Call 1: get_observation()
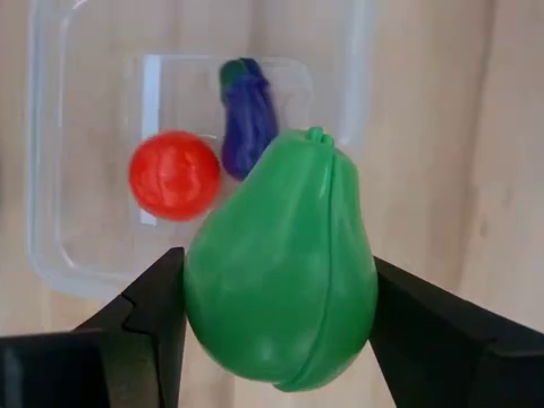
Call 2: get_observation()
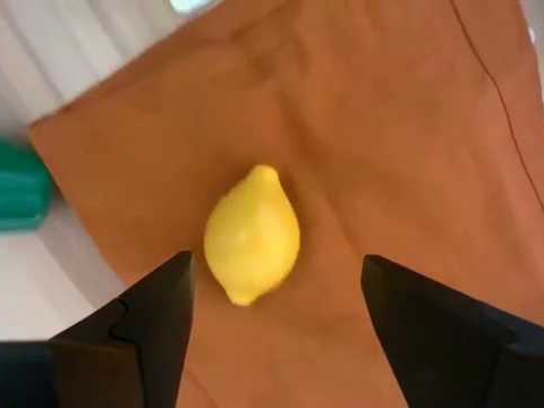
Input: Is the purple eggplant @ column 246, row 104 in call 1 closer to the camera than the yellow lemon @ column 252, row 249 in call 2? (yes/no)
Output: No
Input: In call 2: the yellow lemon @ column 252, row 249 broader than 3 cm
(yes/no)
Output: Yes
